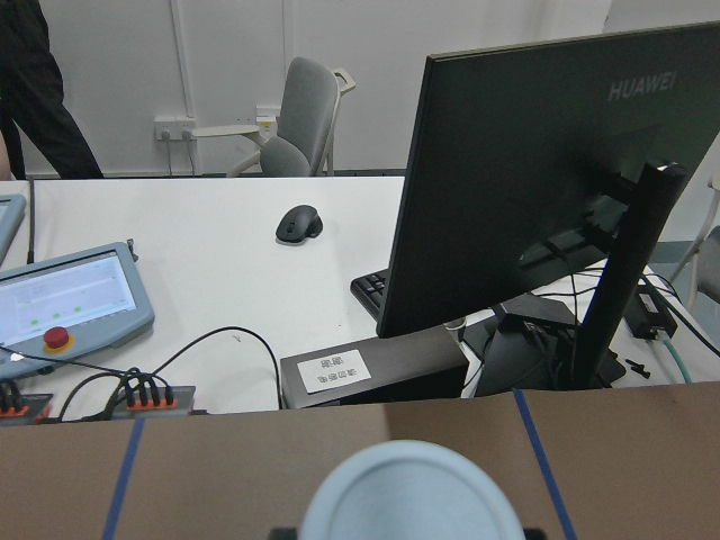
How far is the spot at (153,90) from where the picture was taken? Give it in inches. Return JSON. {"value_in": 85.6}
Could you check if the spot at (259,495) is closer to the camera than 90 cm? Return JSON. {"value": true}
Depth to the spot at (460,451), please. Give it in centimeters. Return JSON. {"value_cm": 51.7}
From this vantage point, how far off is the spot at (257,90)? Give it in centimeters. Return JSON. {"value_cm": 224.5}
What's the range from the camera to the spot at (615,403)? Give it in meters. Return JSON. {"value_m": 0.574}
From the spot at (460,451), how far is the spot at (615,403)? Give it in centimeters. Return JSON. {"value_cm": 19.4}
